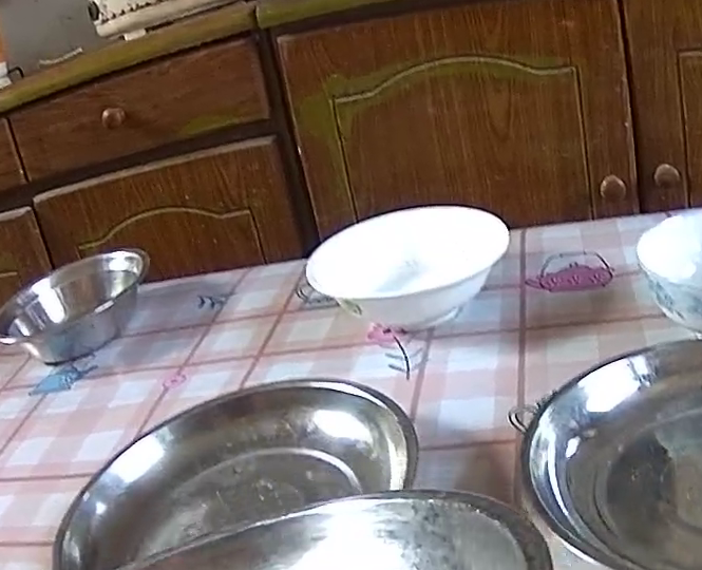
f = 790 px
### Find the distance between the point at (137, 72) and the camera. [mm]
894 millimeters.

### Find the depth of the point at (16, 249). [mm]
1028 millimeters.

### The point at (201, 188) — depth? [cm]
94.1 centimeters.

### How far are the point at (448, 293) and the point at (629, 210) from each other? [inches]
14.8 inches.

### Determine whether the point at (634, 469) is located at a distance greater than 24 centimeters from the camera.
Yep.

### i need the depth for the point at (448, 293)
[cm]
52.5 centimeters.

